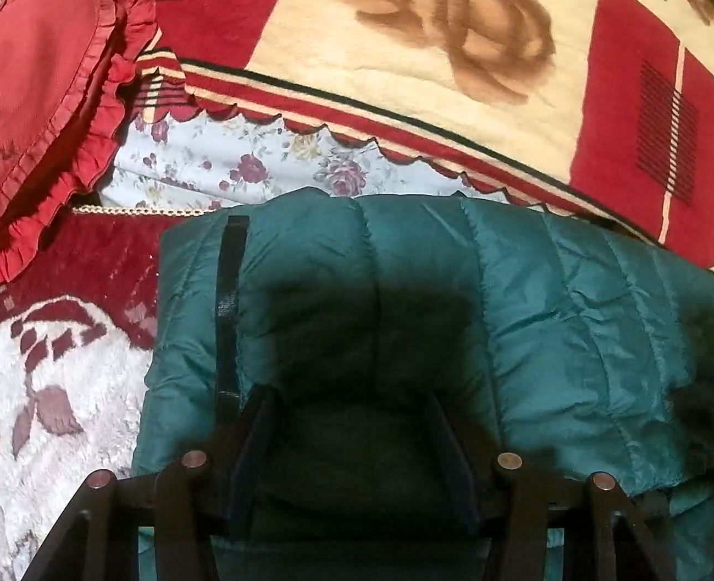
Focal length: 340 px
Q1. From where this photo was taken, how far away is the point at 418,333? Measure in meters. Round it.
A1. around 0.11 meters

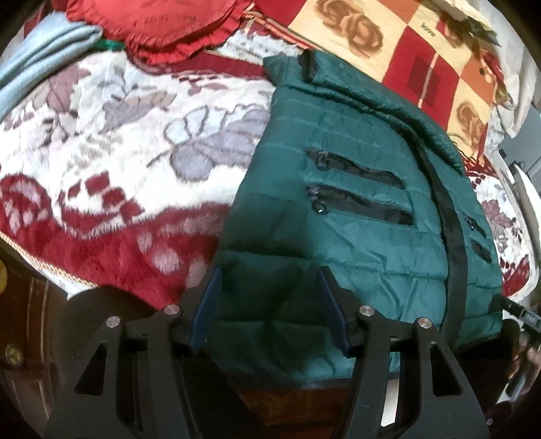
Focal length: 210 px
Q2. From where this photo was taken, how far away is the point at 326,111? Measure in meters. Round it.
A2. around 0.22 meters

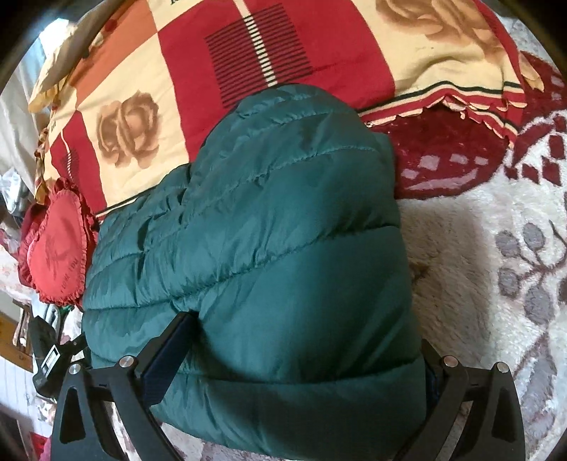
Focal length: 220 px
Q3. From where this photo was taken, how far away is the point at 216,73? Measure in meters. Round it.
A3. around 0.20 meters

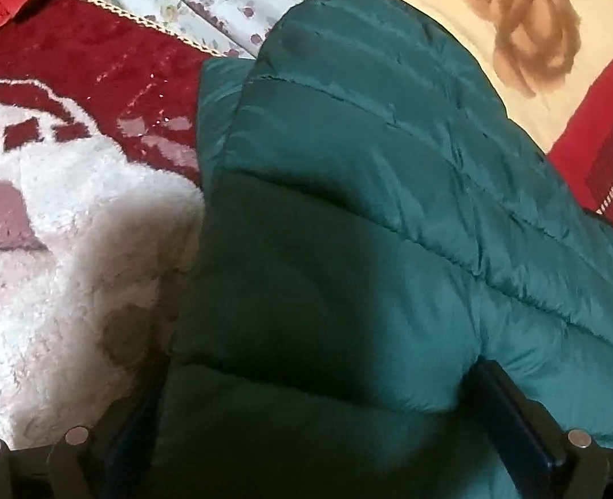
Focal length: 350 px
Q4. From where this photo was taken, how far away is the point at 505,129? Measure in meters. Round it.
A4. around 0.15 meters

